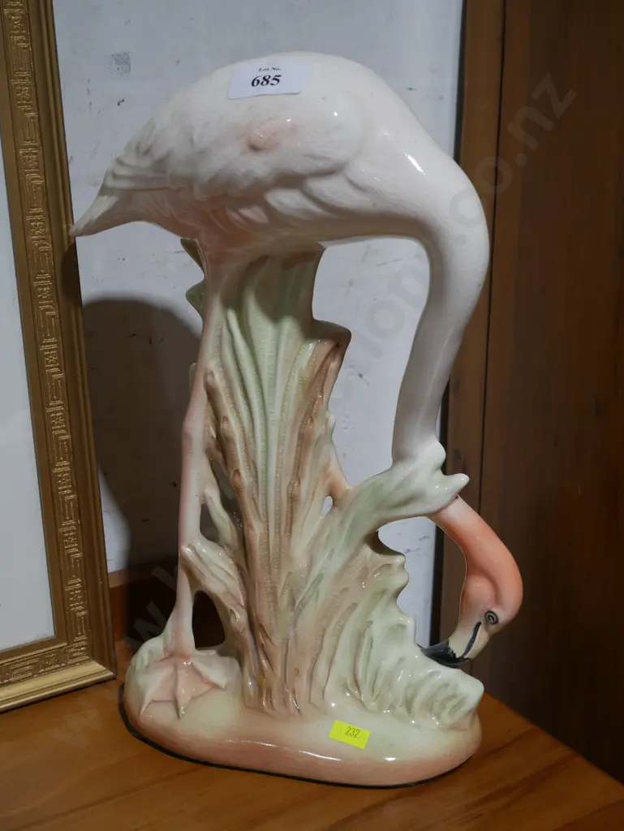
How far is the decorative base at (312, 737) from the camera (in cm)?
76.7
